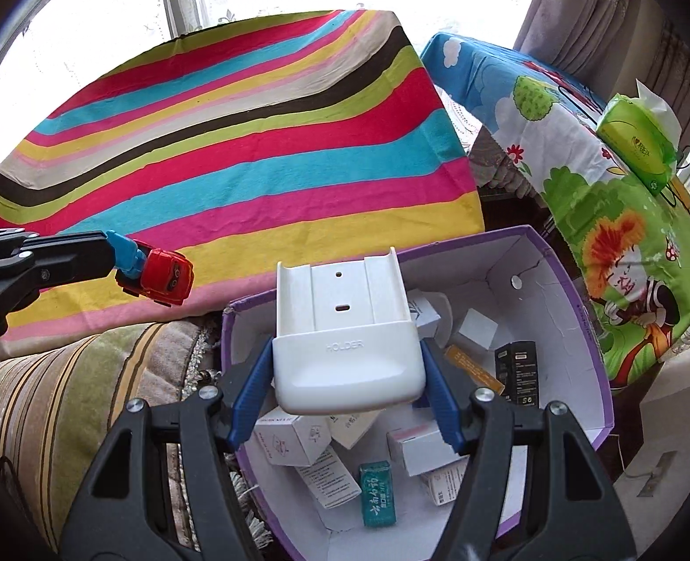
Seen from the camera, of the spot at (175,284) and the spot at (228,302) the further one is the spot at (228,302).
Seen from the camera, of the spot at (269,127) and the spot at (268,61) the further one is the spot at (268,61).
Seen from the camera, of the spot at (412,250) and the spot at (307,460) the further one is the spot at (412,250).
